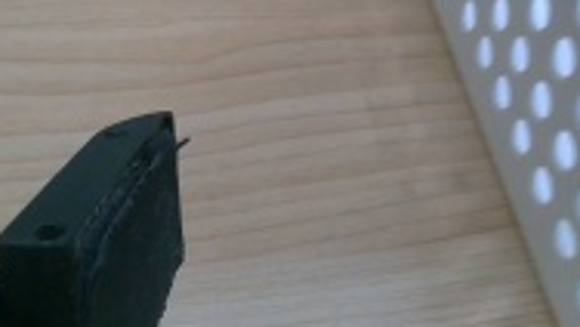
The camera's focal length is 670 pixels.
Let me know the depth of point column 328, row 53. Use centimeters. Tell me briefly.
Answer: Point column 328, row 53 appears at a camera distance of 21.7 cm.
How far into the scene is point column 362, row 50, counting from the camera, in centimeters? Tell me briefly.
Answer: In this image, the depth of point column 362, row 50 is roughly 21.9 cm.
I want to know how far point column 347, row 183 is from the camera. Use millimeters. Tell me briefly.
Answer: In this image, the depth of point column 347, row 183 is roughly 191 mm.
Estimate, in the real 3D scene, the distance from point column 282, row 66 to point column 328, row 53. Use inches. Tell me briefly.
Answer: Straight-line distance, point column 282, row 66 to point column 328, row 53: 0.7 in.
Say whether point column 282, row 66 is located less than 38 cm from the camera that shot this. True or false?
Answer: True.
